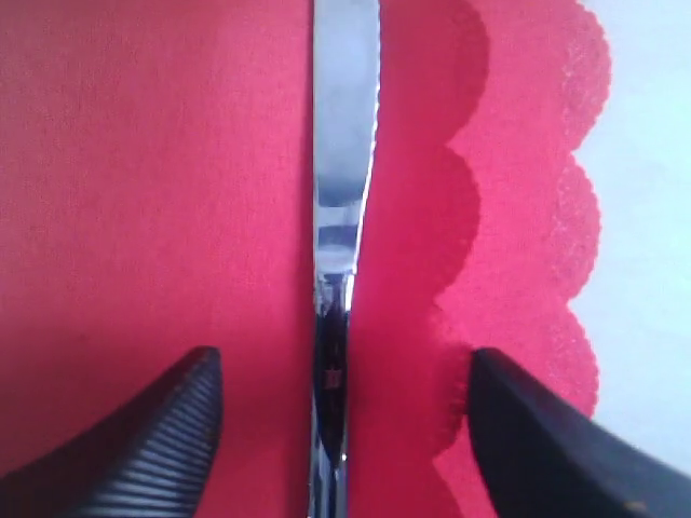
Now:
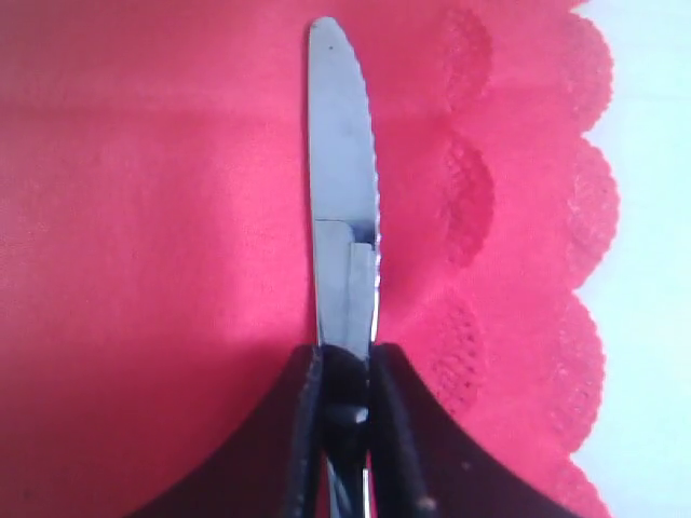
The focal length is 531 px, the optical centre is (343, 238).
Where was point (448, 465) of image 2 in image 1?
on the gripper
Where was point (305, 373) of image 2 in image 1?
on the gripper
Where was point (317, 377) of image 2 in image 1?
on the gripper
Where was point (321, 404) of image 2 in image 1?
on the gripper
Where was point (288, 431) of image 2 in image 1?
on the gripper
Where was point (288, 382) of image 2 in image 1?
on the gripper
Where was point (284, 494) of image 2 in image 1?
on the gripper
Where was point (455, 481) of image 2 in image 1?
on the gripper
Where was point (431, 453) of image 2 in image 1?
on the gripper
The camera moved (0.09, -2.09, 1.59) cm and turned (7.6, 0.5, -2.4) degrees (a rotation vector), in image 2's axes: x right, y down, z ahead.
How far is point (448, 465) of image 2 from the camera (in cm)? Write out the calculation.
Match in image 1: it moves with the camera, so can't triangulate
Estimated depth ≈ 7.2 cm
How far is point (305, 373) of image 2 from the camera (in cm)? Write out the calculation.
Match in image 1: it moves with the camera, so can't triangulate
Estimated depth ≈ 10.1 cm
